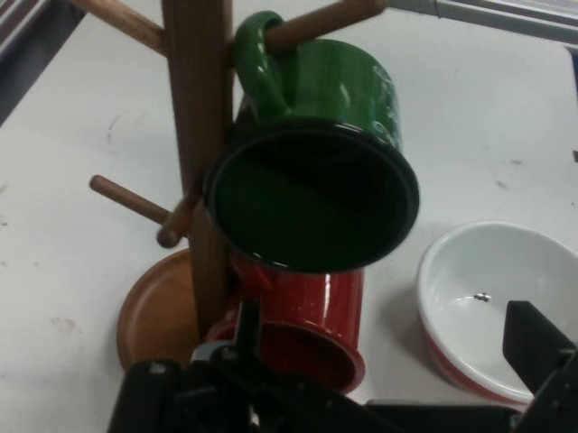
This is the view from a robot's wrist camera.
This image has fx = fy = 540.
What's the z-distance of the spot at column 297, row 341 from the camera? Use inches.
Approximately 15.1 in.
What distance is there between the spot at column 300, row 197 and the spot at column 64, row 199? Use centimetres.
About 31.6 cm apart.
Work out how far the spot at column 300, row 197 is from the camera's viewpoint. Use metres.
The spot at column 300, row 197 sits about 0.281 m away.
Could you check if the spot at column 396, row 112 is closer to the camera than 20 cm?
No
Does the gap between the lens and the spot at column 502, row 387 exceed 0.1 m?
Yes
